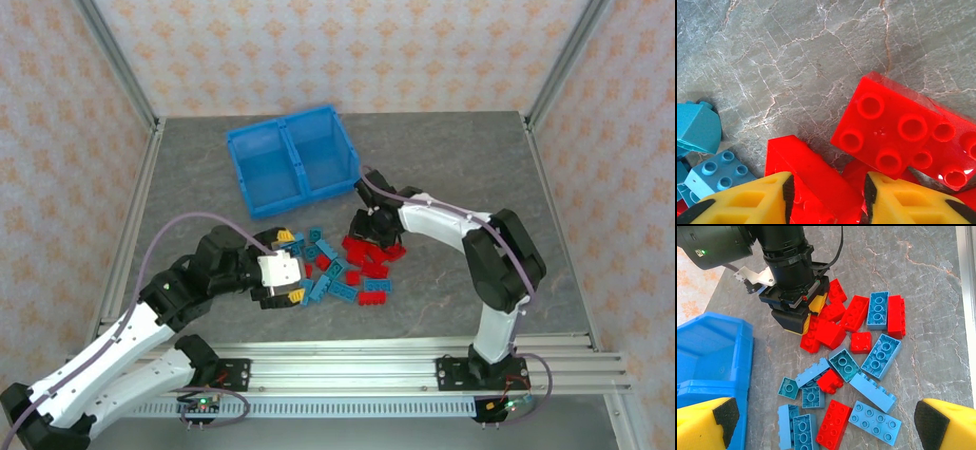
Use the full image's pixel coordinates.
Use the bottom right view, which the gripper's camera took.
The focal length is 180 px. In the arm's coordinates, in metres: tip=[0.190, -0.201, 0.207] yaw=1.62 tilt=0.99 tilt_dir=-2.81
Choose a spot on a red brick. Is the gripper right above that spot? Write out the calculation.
Red brick: pixel (827, 334)
Going straight down, the gripper lands at: (883, 422)
Error right in the image ~ -0.072 m
Error up in the image ~ 0.142 m
Image right, in the arm's axes = (cos(yaw), sin(yaw)) = (cos(1.62), sin(1.62)) = (-0.049, 0.999)
Image up, in the arm's axes = (-sin(yaw), cos(yaw)) = (-0.999, -0.049)
Move = error right * image right + error up * image up = -0.072 * (-0.049, 0.999) + 0.142 * (-0.999, -0.049) = (-0.138, -0.079) m
Target = tip + move = (0.190, -0.201) + (-0.138, -0.079) = (0.052, -0.280) m
Length of the move = sqrt((-0.138)**2 + (-0.079)**2) = 0.159 m
Lined up (within 0.02 m)? 0.159 >= 0.02, so no
